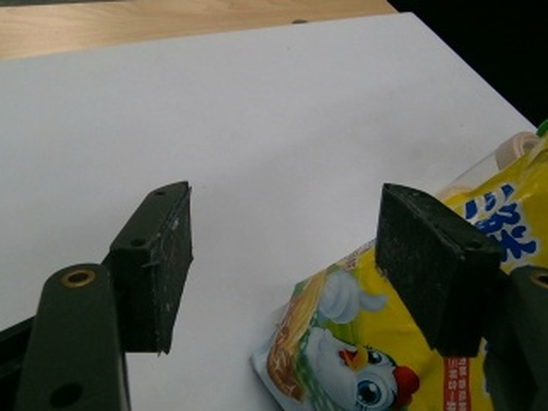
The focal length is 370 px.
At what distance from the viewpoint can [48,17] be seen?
13.19 inches

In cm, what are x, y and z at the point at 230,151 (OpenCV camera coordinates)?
(-3.7, -4.5, 30.8)

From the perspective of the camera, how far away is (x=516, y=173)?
15.9 cm

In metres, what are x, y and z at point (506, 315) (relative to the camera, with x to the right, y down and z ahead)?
(0.043, 0.020, 0.071)

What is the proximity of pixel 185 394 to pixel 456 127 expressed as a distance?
437 millimetres

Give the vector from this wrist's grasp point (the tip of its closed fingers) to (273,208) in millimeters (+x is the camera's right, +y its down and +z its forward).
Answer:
(-3, 0, 183)

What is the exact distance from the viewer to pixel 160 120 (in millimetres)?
296

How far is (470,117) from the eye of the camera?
50.4cm

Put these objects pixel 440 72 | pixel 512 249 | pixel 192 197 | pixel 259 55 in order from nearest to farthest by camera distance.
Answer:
pixel 512 249 < pixel 192 197 < pixel 259 55 < pixel 440 72

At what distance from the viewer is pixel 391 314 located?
163mm

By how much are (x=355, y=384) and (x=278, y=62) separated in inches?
13.28

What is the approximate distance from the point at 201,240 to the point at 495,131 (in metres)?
0.444

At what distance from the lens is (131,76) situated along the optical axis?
1.015 ft

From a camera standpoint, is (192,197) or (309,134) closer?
(192,197)

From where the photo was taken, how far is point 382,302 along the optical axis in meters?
0.167

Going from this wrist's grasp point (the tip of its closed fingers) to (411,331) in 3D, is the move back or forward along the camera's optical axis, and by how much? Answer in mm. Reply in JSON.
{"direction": "forward", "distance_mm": 43}

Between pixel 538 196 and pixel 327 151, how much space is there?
227mm

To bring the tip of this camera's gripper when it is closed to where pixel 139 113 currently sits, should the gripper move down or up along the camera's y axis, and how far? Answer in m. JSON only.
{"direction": "up", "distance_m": 0.076}

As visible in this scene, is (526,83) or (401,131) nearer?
(401,131)

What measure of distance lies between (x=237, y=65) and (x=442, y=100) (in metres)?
0.286

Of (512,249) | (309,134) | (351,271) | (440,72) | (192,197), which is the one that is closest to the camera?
(512,249)

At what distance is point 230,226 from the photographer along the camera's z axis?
269 mm

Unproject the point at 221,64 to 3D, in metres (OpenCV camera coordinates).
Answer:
(-0.052, -0.140, 0.365)

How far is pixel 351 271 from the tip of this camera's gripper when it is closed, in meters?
0.087

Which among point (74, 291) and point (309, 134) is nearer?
point (74, 291)

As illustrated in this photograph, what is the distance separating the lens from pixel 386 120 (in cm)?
42.3

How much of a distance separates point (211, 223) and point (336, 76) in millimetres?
261
